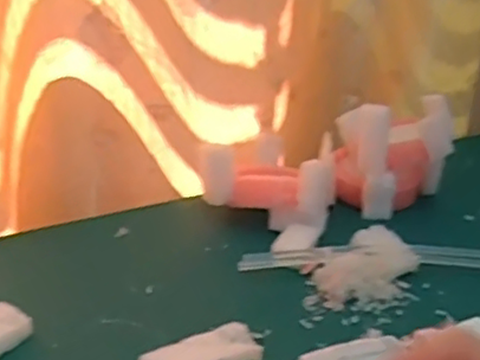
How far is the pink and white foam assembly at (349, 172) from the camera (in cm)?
74.5
